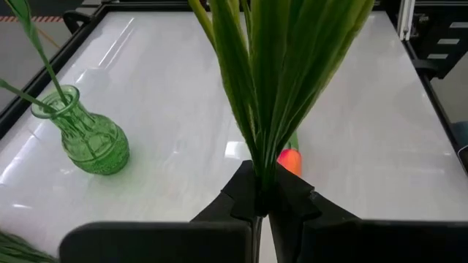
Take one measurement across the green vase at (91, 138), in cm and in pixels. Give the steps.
Real size ≈ 12.7 cm
Edges: (52, 93), (118, 170)
Size in the image = √((118 − 52)² + (170 − 93)²) = 101 px
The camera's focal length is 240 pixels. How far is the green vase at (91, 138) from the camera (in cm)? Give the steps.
Depth = focal length × real size ÷ size in the image = 240 × 12.7 ÷ 101 = 30.2 cm
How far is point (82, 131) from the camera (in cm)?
28.4
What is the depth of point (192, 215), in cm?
31.1
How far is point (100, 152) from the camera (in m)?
0.304
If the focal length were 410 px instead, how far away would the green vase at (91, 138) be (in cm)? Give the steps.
Depth = focal length × real size ÷ size in the image = 410 × 12.7 ÷ 101 = 51.6 cm
